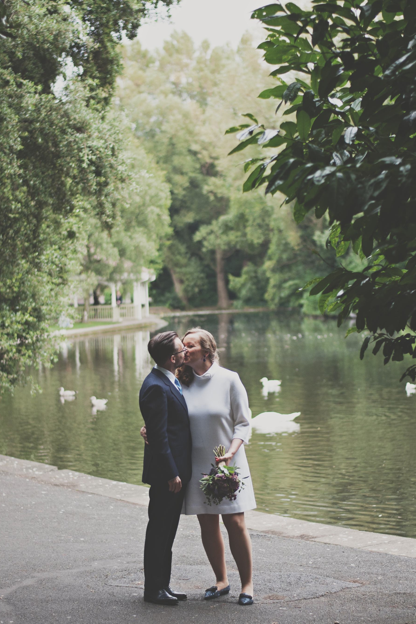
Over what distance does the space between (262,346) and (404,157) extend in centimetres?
3555

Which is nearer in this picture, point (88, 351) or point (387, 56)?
point (387, 56)

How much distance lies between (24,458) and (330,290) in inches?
473

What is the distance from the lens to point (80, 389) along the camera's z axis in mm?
25428

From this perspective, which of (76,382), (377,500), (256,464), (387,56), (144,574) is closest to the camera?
(387,56)

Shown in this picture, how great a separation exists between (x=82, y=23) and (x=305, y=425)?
8.76 m

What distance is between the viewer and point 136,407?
21.0 metres

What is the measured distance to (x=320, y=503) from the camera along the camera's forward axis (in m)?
11.7

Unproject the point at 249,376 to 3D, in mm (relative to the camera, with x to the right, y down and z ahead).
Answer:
(1234, 1946, 27193)

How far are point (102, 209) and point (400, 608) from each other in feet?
40.6

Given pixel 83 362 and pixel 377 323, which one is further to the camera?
pixel 83 362

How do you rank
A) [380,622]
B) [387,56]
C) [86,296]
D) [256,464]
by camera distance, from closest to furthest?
[387,56] < [380,622] < [256,464] < [86,296]

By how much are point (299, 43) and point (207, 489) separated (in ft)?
9.99

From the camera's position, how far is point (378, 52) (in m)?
4.05

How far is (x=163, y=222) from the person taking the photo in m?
61.0

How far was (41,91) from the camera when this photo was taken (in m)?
16.9

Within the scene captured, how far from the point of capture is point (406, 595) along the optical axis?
6.32 meters

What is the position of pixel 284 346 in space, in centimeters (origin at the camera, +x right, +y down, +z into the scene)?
(324, 148, 3852)

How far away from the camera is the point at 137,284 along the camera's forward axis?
2655 inches

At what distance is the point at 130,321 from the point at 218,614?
58754 mm

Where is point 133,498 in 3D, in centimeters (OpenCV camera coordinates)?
(-84, 211, 1019)

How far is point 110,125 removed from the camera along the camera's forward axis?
17.1 m

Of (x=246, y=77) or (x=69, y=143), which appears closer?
(x=69, y=143)
